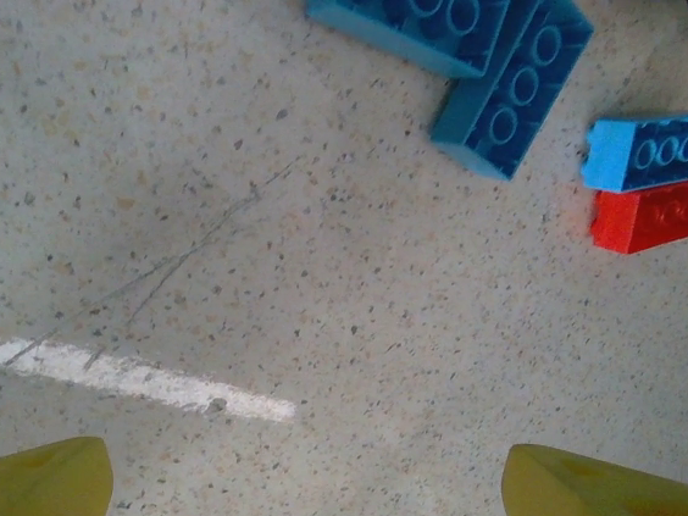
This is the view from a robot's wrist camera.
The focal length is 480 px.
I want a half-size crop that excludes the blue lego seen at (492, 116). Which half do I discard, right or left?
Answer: right
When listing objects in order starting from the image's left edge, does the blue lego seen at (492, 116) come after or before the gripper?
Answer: after
